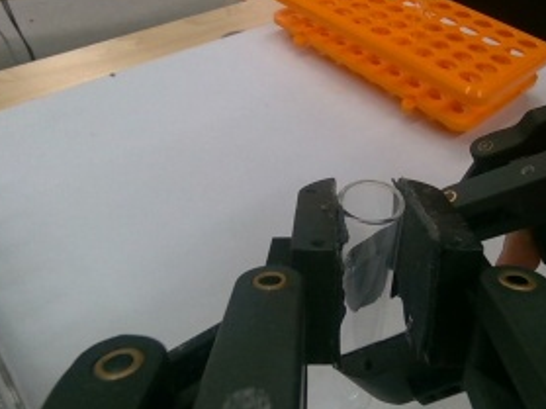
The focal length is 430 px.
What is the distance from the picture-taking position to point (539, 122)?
12.1cm

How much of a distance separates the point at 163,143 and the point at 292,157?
0.318ft

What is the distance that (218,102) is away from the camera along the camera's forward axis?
0.364 metres

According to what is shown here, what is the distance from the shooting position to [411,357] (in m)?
0.108

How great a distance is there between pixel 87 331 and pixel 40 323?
0.083ft

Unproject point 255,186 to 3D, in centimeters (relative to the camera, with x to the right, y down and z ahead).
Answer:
(-1.1, -1.2, 29.7)

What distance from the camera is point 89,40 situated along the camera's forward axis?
1.804 meters

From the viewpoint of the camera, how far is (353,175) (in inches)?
11.92

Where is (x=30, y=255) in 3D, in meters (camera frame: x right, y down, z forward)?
(-0.139, 0.030, 0.263)

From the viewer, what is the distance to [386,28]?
35.2 centimetres

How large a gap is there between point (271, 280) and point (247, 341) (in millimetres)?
18

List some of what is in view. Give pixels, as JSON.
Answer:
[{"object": "clear test tube", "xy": [364, 259]}]

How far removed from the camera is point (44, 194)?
296mm

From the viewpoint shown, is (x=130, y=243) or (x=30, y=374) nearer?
(x=30, y=374)

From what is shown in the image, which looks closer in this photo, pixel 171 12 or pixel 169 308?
pixel 169 308

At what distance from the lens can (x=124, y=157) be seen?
1.048 ft

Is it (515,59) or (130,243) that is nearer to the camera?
(130,243)

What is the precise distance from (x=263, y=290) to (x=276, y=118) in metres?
0.287
